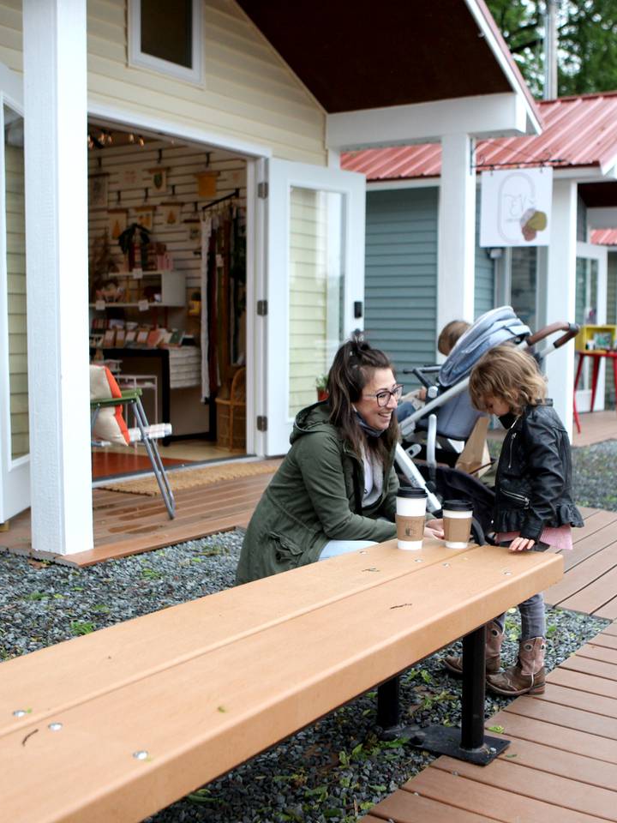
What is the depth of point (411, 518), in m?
2.982
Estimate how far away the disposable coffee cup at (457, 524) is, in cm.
304.5
